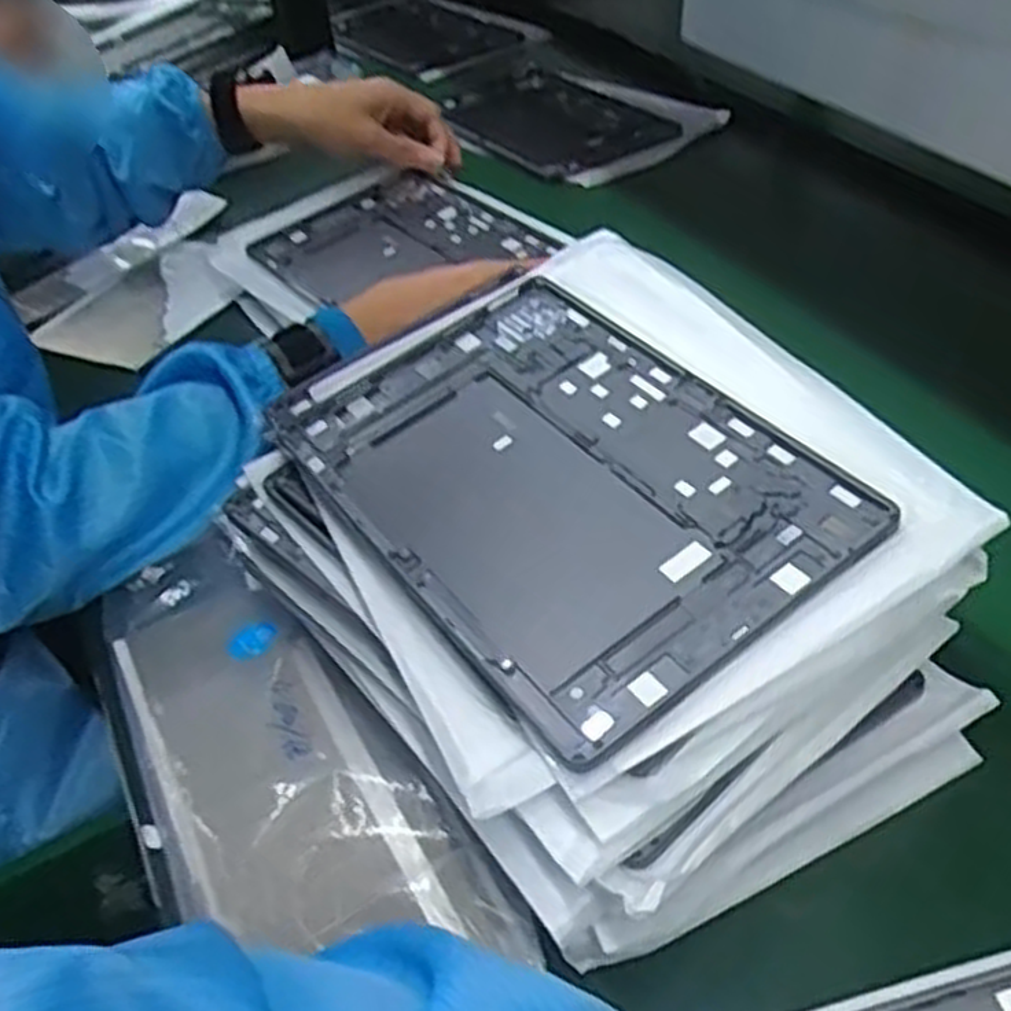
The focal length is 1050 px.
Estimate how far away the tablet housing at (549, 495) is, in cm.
47.2
